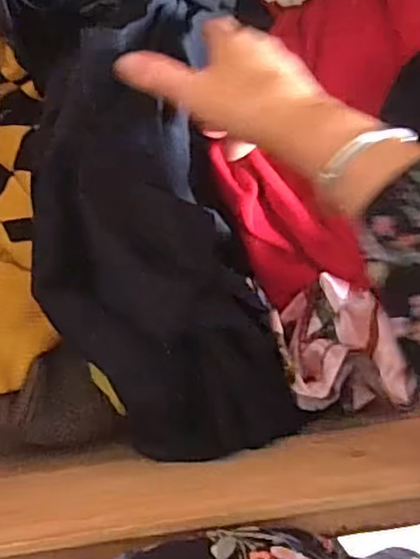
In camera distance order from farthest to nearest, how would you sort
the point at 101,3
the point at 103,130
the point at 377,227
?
1. the point at 101,3
2. the point at 103,130
3. the point at 377,227

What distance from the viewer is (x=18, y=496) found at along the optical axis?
0.373 metres

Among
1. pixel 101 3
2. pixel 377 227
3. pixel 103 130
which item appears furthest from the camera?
pixel 101 3

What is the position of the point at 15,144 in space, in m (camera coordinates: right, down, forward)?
(-0.171, -0.118, 0.531)

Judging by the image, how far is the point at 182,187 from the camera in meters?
0.509

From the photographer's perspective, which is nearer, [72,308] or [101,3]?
[72,308]

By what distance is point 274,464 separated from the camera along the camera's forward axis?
1.327ft

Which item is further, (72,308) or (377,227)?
(72,308)

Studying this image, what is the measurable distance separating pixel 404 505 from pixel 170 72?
0.271m

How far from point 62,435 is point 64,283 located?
0.350ft

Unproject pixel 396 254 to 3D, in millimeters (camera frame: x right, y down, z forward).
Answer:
(94, -14, 332)

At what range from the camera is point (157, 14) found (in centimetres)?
45.5

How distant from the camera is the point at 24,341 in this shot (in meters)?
0.475

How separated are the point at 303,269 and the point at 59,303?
0.186 m

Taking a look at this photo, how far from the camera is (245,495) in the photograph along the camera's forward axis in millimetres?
350

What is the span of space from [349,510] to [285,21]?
1.332 ft

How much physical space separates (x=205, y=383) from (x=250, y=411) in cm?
4.3

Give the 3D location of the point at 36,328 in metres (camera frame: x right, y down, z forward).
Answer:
(-0.133, 0.037, 0.479)

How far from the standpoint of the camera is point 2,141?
533mm

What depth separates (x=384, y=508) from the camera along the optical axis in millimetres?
333

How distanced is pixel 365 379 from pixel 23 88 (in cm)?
37.7

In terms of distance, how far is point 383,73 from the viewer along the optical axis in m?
0.518
